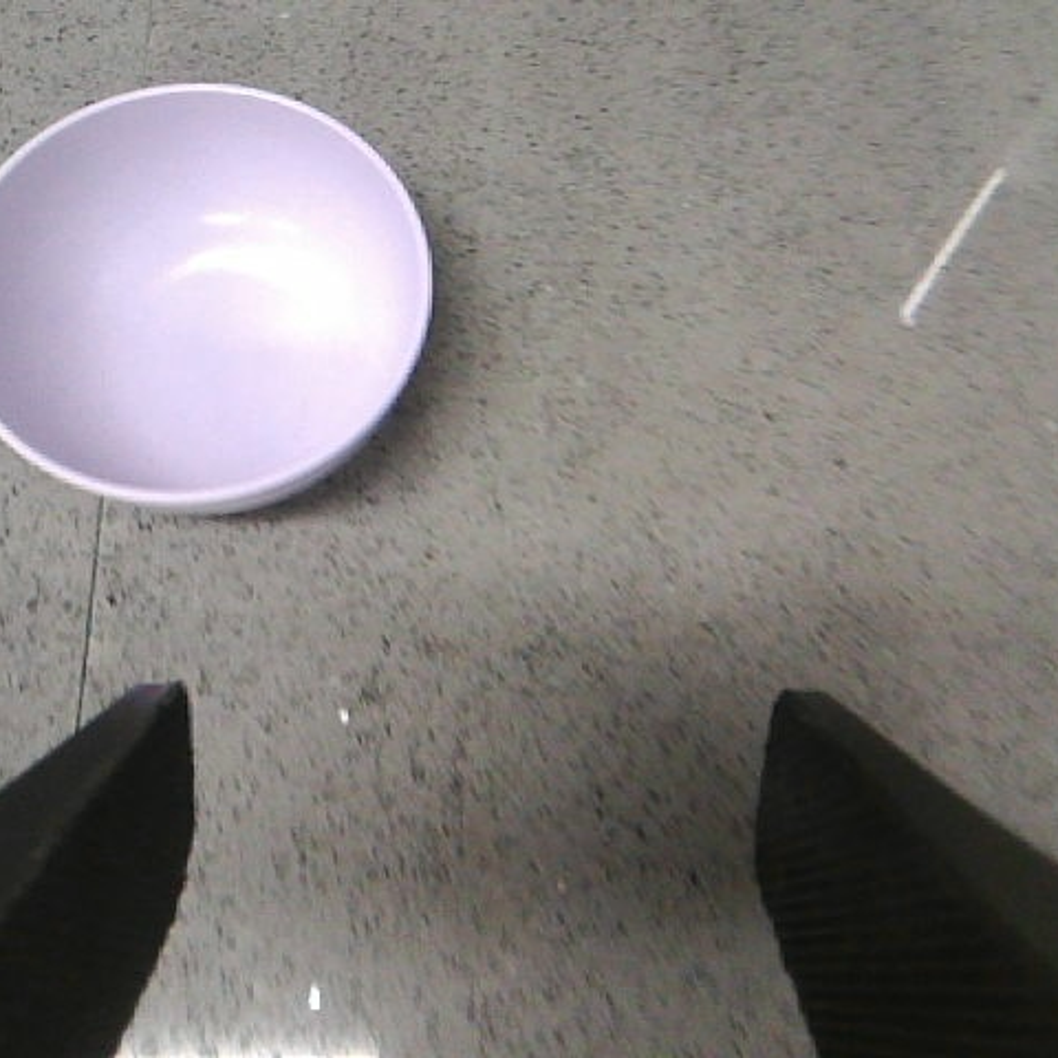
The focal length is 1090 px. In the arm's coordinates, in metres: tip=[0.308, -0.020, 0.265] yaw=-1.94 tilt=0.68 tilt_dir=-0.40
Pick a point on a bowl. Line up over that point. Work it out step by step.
Bowl: pixel (190, 281)
Where the gripper would land: (450, 813)
Offset right in the picture ≈ -0.088 m
Offset up in the picture ≈ 0.166 m
Picture right, in the arm's axes = (cos(yaw), sin(yaw)) = (cos(-1.94), sin(-1.94)) = (-0.361, -0.933)
Picture up, in the arm's axes = (-sin(yaw), cos(yaw)) = (0.933, -0.361)
Move = offset right × picture right + offset up × picture up = -0.088 × (-0.361, -0.933) + 0.166 × (0.933, -0.361) = (0.187, 0.022) m
New position = tip + move = (0.308, -0.020) + (0.187, 0.022) = (0.495, 0.002) m
Distance to move = √(0.187² + 0.022²) = 0.188 m
Already lined up (within 0.02 m)? 0.188 ≥ 0.02, so no
